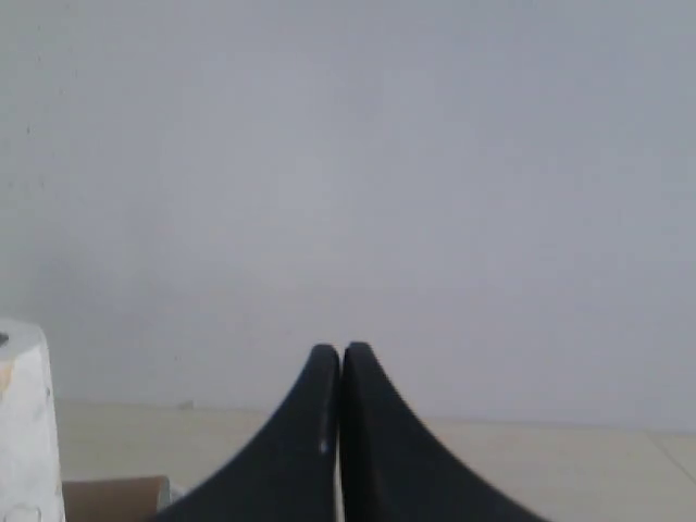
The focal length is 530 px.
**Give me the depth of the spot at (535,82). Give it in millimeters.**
611mm

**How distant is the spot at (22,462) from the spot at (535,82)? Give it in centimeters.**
58.6cm

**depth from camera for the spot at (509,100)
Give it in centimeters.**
61.6cm

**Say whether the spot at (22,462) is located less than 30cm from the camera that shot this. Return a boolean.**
true

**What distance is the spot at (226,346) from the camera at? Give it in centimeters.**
69.4cm

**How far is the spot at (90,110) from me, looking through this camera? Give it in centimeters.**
66.0cm

